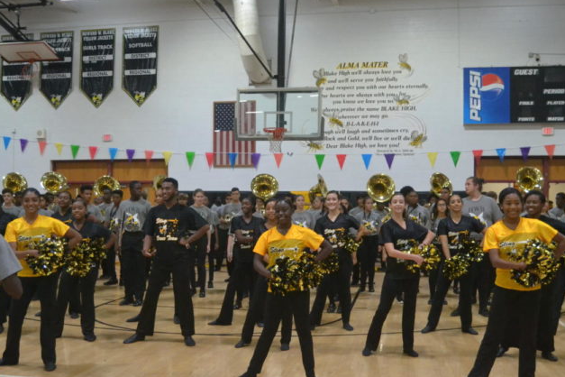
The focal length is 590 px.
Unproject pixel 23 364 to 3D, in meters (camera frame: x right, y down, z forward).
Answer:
(-2.57, 1.75, 5.76)

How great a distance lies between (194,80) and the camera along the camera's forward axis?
54.3 ft

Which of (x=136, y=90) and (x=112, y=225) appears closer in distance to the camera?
(x=112, y=225)

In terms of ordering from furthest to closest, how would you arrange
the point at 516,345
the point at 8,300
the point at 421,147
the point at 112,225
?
the point at 421,147 → the point at 112,225 → the point at 8,300 → the point at 516,345

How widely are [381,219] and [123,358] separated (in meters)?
5.50

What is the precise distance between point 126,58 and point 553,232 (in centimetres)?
1428

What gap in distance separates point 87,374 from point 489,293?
6.50 metres

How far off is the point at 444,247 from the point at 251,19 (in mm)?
9943

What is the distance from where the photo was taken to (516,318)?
497 centimetres

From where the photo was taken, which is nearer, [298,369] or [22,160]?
[298,369]

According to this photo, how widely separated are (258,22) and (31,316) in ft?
32.3

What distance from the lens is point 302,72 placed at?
1603cm

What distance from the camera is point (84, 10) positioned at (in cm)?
1736

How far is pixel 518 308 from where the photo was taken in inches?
193

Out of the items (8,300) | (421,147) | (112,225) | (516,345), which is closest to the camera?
(516,345)

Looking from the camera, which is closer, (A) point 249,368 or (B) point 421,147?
(A) point 249,368

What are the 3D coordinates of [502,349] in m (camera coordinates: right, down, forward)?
(2.35, 1.72, 6.33)

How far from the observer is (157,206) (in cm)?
678

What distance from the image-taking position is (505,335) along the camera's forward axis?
17.3 feet

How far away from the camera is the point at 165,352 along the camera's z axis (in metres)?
6.39

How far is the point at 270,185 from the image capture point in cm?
1053

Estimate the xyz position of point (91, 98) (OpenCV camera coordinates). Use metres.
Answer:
(-5.52, -2.59, 17.05)

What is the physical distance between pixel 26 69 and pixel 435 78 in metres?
11.7
